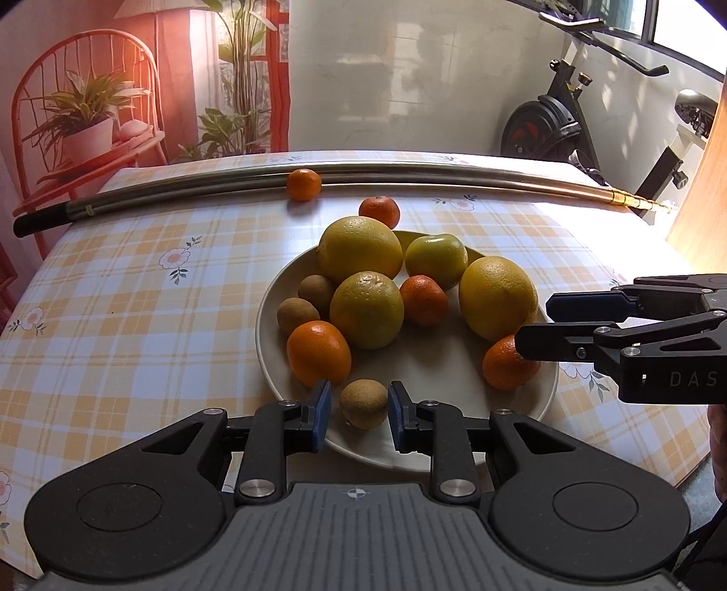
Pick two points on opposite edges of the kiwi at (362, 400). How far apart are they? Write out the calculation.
Actual span ≈ 2.5 cm
Endpoints: (361, 430), (364, 378)
Span in pixels = √((364 - 361)² + (430 - 378)²) = 52 px
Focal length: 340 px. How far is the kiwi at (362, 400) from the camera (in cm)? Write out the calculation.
Distance from the camera = focal length × actual span / span in pixels = 340 × 2.5 / 52 = 16.3 cm
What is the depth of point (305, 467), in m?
0.166
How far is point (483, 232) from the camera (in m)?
0.338
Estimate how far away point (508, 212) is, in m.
0.378
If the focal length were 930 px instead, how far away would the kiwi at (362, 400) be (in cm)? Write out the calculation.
Distance from the camera = focal length × actual span / span in pixels = 930 × 2.5 / 52 = 44.7 cm
